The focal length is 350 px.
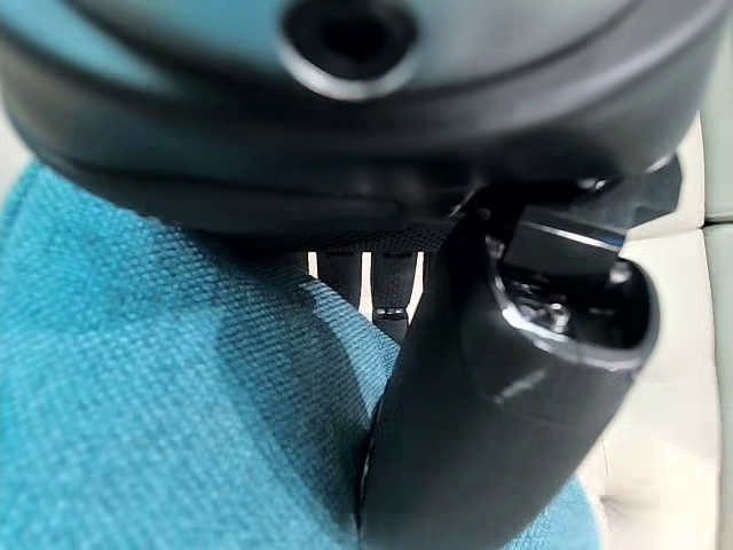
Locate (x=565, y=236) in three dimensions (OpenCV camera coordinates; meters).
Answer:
(0.033, -0.009, 0.063)

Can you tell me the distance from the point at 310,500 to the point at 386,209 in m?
0.060

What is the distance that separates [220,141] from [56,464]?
50 millimetres

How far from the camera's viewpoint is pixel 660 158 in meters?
0.063

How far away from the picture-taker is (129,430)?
52mm

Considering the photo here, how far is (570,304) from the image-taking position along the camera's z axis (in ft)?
0.222

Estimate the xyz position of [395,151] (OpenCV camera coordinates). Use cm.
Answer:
(0.2, -2.0, 5.2)

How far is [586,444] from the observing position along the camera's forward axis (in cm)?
6.6

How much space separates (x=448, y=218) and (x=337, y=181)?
2.7cm

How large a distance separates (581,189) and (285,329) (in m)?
0.066

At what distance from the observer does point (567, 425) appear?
6.2 cm

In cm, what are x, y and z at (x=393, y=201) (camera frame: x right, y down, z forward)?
(0.2, -1.5, 6.1)

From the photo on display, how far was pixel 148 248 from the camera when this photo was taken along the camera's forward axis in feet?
0.217

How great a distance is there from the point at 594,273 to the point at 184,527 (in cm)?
8.1

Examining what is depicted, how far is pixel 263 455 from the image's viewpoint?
65 millimetres

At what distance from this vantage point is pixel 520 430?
0.063 meters

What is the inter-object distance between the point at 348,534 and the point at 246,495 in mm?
29

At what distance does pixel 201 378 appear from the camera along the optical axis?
0.062 meters
